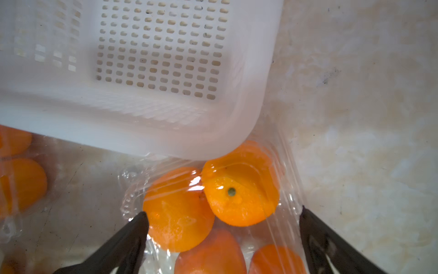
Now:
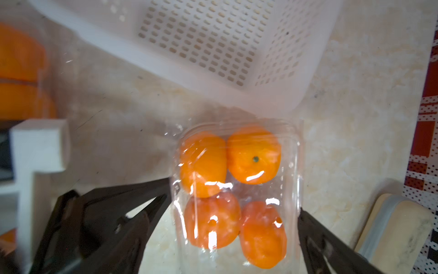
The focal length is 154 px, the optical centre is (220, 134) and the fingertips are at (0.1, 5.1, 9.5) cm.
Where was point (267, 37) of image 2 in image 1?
[233, 27]
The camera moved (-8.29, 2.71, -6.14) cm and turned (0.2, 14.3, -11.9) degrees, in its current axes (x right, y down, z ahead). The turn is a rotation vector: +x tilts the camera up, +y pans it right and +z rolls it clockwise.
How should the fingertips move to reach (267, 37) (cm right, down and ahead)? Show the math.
In image 1: (233, 27)
Lens distortion: small
Without the rotation = (233, 27) rotated by (-0.2, -14.3, 11.9) degrees = (216, 30)
Disparity in x = 216 − 267 = -51 px
Pixels from centre = 216 − 220 = -4 px
Depth = (focal length × move right − pixels from centre × move ahead) / disparity = (154 × (-8.29) − (-4) × (-6.14)) / (-51) = (-1276.66 − 24.56) / (-51) = -1301.22 / (-51) = 25.5 cm
Right of the camera ≈ 7.8 cm
Down from the camera ≈ -15.0 cm
From the fingertips = (right, down, depth) − fingertips = (7.8, -15.0, 25.5) − (0.1, 5.1, 9.5) = (7.7, -20.1, 16.0) cm
Between the fingers? no
